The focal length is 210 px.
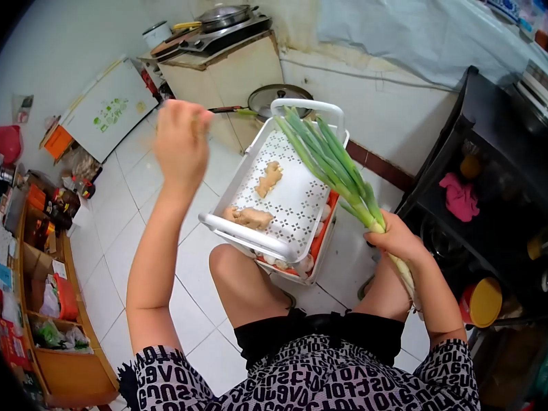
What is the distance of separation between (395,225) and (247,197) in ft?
1.082

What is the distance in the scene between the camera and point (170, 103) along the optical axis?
0.215 meters

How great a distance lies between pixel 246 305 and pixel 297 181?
1.101 feet

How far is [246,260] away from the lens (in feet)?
1.905

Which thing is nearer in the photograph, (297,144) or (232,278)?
(297,144)

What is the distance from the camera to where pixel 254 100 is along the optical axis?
92.7cm

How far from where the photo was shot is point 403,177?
97.2cm

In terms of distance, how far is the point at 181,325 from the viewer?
0.916 m

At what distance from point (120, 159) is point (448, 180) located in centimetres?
241.4

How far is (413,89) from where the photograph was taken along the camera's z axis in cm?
57.4

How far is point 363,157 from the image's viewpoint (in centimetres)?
108.1

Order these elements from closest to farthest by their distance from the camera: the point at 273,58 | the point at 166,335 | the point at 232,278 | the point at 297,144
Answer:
the point at 166,335, the point at 297,144, the point at 232,278, the point at 273,58

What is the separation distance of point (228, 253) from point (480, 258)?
760mm

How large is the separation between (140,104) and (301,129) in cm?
210.4

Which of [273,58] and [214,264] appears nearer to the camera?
[214,264]

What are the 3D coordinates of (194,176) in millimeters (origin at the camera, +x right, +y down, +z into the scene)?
(-103, -36, 258)

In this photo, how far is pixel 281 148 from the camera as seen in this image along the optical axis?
545 millimetres

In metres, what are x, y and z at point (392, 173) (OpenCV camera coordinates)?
(0.642, -0.176, 1.015)

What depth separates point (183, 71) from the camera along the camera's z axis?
82.0 cm

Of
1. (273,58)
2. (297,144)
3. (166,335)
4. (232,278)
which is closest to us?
(166,335)

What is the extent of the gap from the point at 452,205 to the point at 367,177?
0.676 metres

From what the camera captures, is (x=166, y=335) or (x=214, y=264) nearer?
(x=166, y=335)

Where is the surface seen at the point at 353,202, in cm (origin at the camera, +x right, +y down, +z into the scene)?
(14.3, -0.6, 36.2)
